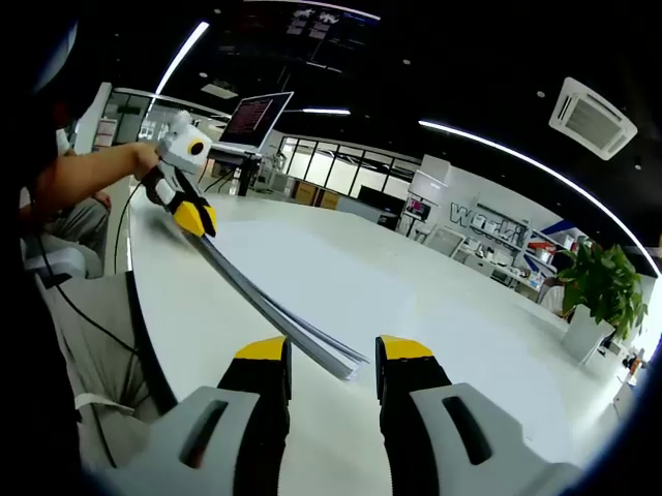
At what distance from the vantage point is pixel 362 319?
206mm

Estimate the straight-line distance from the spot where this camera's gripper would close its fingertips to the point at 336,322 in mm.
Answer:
59

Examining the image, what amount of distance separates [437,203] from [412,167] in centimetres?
268.2

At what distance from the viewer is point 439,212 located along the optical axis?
15.841 feet

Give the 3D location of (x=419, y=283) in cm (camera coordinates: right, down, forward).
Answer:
(18.2, 8.1, 42.3)

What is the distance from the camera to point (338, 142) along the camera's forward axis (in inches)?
210.29

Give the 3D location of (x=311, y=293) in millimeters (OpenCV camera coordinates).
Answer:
(-20, 51, 220)

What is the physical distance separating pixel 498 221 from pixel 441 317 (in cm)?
519.0

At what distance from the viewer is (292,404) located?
10.6cm

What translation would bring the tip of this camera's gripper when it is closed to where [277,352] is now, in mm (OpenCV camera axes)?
(-35, -8, -42)

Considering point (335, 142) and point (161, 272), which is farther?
point (335, 142)

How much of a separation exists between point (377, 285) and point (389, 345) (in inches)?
9.17

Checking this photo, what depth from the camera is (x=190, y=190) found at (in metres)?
0.262

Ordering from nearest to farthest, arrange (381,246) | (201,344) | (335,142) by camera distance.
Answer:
1. (201,344)
2. (381,246)
3. (335,142)

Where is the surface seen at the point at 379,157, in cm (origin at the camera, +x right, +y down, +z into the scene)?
(124.9, -229.7, 532.5)

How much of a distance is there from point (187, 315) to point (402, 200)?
568.1 centimetres

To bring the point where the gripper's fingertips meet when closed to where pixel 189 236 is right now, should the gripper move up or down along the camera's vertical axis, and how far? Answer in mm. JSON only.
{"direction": "up", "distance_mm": 68}

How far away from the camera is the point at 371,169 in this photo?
5.421m

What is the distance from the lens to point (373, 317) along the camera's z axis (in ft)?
0.722

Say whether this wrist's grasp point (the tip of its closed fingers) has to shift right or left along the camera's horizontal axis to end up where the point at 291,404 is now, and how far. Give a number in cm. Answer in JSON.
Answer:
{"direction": "left", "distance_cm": 3.6}

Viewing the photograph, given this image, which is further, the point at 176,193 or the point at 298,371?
the point at 176,193

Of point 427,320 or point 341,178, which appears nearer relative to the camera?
point 427,320

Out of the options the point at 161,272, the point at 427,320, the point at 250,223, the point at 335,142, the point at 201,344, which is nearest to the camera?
the point at 201,344

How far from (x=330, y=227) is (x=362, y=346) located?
532 mm

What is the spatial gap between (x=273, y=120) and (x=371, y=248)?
0.499 metres

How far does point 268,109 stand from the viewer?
621 millimetres

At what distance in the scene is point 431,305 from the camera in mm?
332
